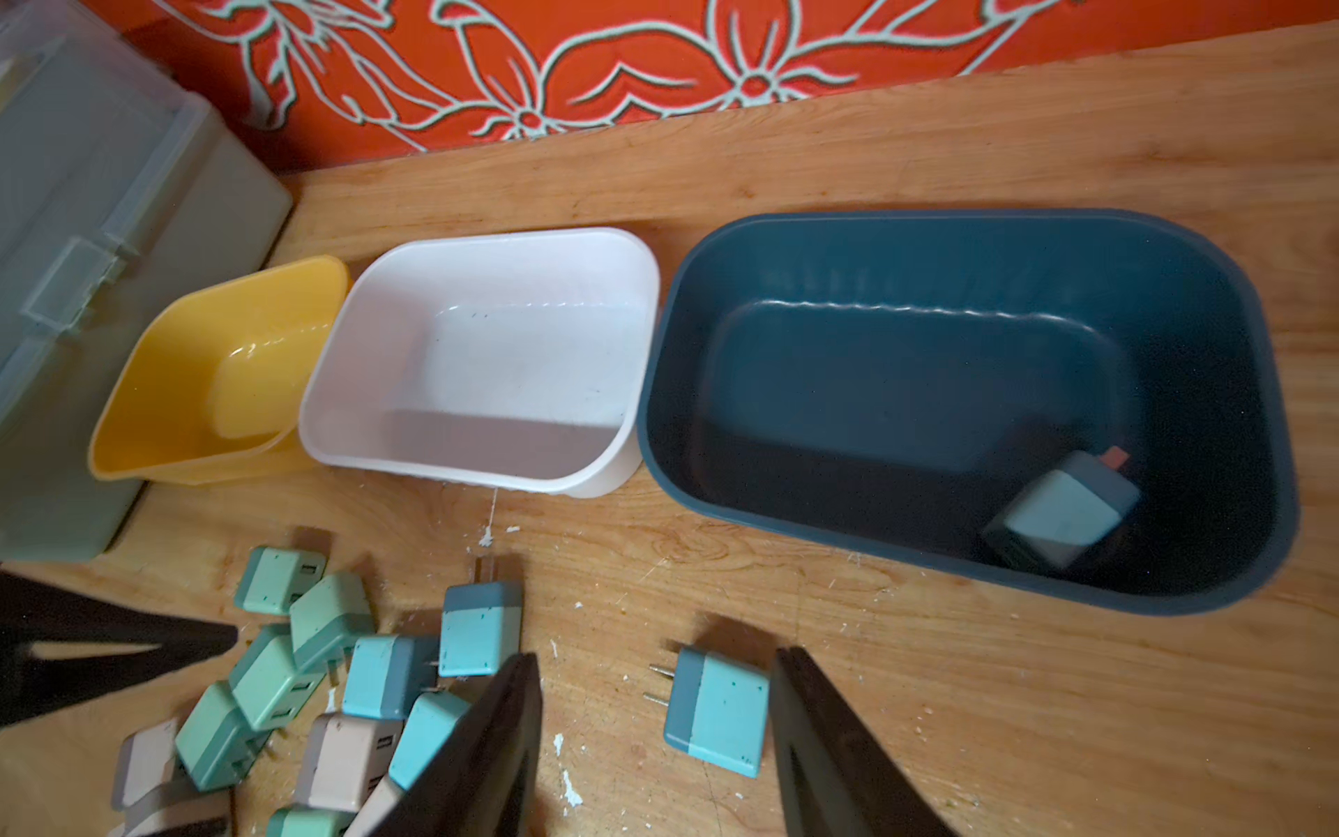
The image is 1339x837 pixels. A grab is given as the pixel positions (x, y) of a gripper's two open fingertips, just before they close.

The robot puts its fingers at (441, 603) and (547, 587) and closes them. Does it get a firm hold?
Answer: Yes

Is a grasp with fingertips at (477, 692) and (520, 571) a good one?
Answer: Yes

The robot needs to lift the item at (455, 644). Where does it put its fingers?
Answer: [[480, 690], [484, 574]]

